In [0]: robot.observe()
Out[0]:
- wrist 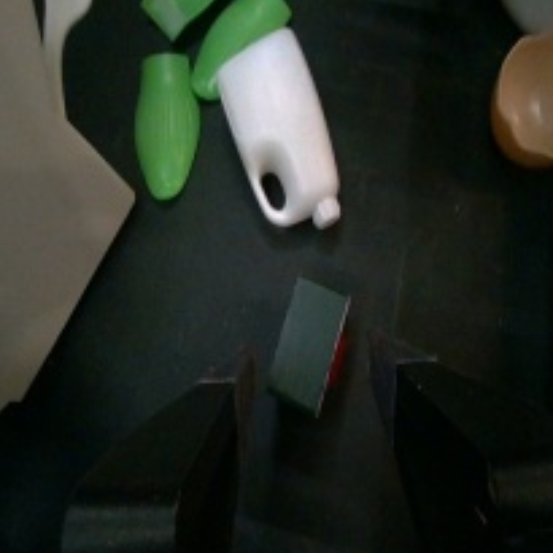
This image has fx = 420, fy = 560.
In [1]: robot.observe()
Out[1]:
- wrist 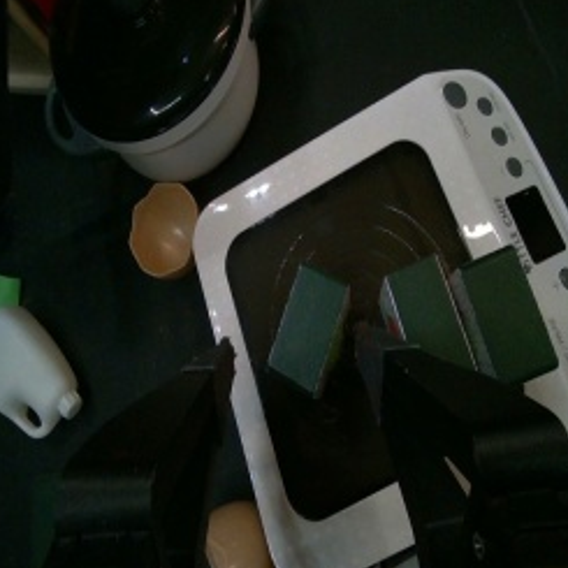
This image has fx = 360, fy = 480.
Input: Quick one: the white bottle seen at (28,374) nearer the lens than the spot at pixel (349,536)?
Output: no
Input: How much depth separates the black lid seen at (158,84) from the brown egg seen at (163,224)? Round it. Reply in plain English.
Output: Just about 4 cm.
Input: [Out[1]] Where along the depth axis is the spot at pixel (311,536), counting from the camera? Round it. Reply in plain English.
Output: 16 cm.
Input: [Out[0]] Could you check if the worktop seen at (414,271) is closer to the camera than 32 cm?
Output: yes
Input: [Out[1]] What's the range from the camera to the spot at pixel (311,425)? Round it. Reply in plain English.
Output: Close to 18 cm.
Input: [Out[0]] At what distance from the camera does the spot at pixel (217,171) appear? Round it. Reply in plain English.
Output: Maybe 21 cm.
